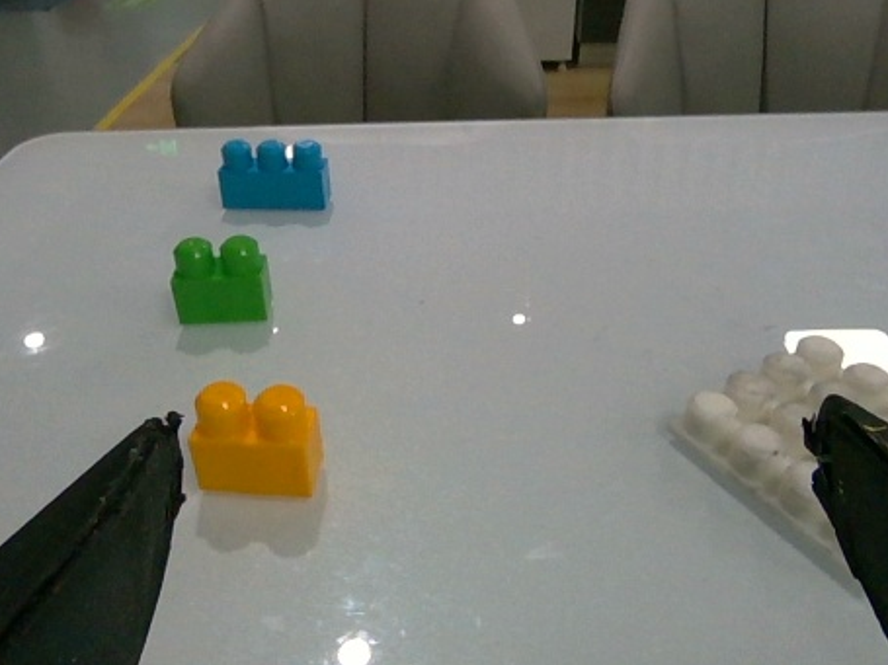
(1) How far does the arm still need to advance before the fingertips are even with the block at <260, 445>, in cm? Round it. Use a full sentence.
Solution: Ignoring sideways offset, the block at <260, 445> is ahead of the fingertips along the gripper's axis by 21 cm.
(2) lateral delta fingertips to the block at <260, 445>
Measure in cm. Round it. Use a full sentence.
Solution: For the fingers to line up with the block at <260, 445>, the hand should shift 8 cm to the left.
